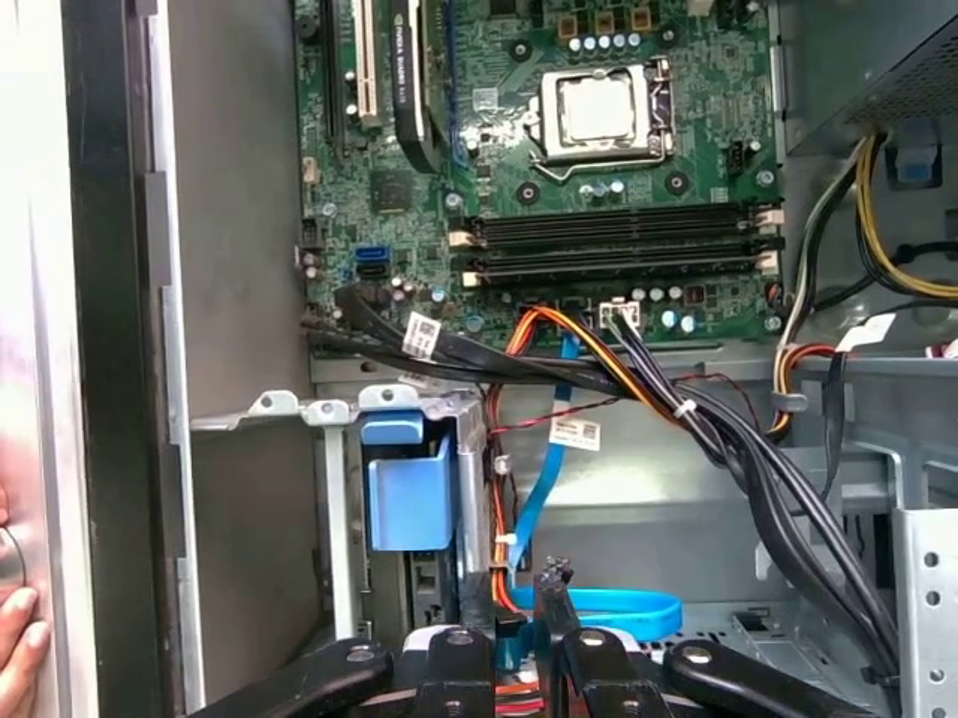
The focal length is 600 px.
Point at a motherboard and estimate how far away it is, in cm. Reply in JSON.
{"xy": [511, 156], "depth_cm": 30.5}
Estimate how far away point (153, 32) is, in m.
0.16
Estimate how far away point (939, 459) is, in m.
0.19
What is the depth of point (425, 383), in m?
0.26
